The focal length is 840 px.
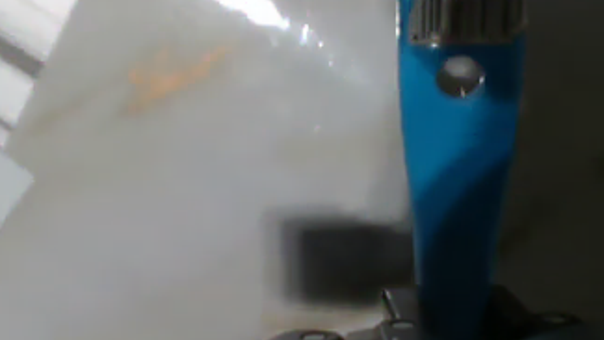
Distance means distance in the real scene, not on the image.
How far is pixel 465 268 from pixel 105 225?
6.04 inches

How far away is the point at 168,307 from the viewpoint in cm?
27.4

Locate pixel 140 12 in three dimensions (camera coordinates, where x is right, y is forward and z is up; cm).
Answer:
(-5.0, 25.8, 4.9)

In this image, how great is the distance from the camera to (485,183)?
0.461ft

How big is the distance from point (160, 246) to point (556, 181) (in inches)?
4.98

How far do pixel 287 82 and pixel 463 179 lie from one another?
0.127m

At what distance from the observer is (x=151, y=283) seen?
27.2 cm

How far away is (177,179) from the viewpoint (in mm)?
266

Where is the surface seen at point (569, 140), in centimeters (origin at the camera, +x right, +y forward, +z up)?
(8.3, 26.1, 0.9)

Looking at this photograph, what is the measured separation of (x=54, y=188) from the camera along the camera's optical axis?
26.8 centimetres

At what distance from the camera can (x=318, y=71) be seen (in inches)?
10.20

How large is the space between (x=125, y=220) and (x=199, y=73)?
5.3cm

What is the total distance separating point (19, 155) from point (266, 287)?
0.089m

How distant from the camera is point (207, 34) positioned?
10.18 inches

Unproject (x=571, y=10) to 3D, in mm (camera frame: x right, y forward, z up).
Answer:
(82, 254, 49)

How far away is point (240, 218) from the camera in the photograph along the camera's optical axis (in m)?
0.268

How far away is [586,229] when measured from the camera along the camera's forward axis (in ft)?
0.871
